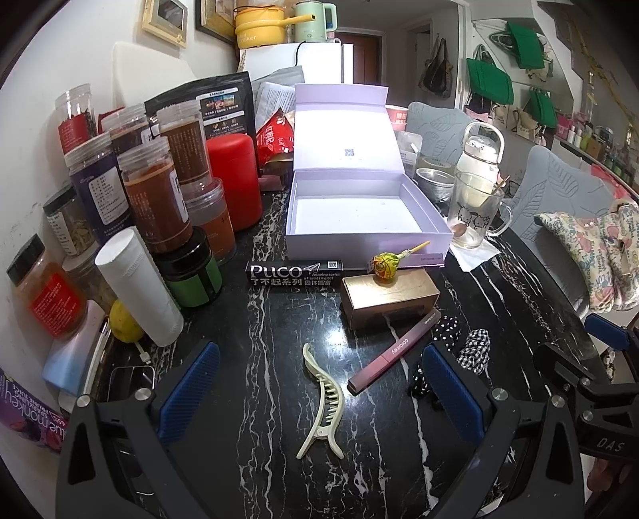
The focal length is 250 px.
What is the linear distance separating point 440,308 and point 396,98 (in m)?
3.575

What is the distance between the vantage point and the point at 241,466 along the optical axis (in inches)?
5.86

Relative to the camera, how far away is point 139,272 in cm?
18.0

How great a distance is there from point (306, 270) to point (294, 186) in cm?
19.0

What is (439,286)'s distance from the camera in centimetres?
29.7

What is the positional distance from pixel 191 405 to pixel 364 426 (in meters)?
0.159

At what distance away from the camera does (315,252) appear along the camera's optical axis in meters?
0.300

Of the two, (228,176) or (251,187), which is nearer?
(228,176)

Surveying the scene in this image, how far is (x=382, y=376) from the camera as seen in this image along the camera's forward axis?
0.213m

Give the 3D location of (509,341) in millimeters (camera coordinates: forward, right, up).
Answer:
(224, 234, -87)

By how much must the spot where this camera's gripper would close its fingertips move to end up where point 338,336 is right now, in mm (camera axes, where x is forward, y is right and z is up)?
(118, 21, -34)

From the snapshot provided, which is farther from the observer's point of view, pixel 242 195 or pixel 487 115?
pixel 487 115

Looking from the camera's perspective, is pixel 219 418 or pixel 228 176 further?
pixel 228 176

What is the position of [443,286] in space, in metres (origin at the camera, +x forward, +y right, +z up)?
(0.296, 0.167, -0.022)

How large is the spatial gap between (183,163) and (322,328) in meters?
0.255

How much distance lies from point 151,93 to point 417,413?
666 millimetres

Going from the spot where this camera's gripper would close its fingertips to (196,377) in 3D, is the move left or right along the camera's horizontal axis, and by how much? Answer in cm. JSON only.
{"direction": "left", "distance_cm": 4.9}

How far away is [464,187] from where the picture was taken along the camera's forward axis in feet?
0.973

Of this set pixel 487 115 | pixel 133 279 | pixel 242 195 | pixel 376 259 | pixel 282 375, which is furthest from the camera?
pixel 487 115

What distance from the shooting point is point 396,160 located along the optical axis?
1.476 feet

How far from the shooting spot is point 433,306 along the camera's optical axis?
10.71 inches

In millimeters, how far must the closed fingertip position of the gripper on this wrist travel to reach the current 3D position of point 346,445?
120

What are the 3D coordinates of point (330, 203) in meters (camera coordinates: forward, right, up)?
(0.451, 0.024, 0.126)

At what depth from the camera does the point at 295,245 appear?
0.293 meters

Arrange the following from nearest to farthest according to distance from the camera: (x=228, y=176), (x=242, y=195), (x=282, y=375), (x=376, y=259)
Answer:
1. (x=282, y=375)
2. (x=376, y=259)
3. (x=228, y=176)
4. (x=242, y=195)

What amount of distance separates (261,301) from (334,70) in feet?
3.562

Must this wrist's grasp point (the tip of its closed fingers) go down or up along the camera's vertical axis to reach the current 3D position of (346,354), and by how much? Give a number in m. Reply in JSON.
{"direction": "down", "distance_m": 0.049}
